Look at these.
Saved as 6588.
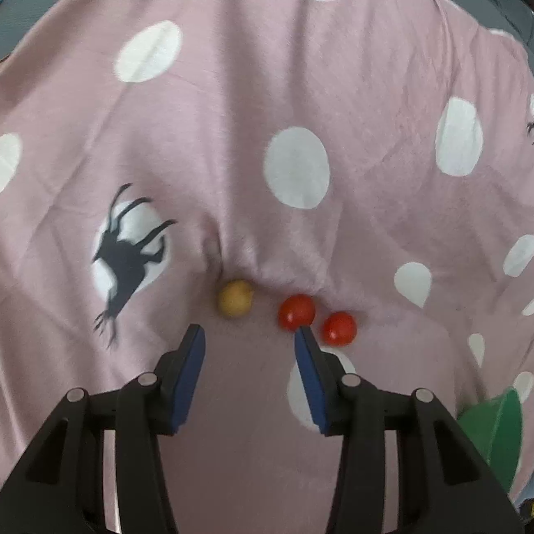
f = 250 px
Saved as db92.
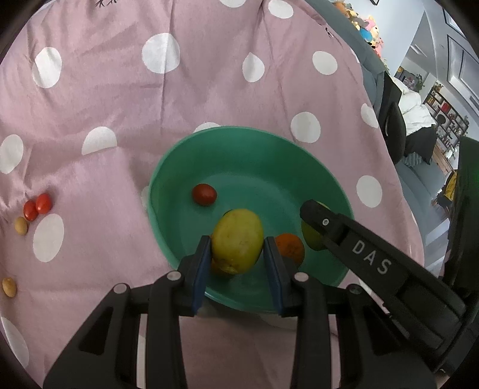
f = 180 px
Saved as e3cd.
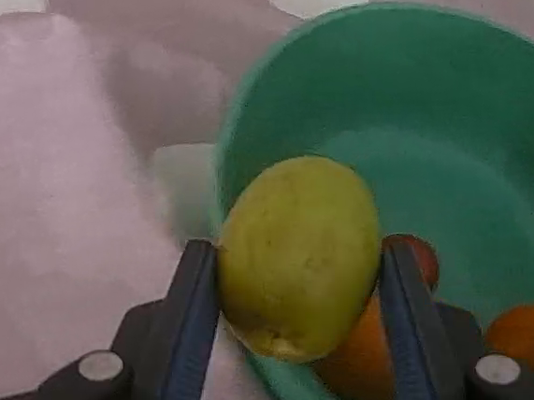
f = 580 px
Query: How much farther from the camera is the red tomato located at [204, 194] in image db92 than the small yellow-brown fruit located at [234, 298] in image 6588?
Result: 3.6cm
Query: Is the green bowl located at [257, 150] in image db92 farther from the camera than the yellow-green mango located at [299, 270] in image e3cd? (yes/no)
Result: yes
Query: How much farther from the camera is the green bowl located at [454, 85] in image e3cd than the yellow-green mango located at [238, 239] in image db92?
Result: 16.5cm
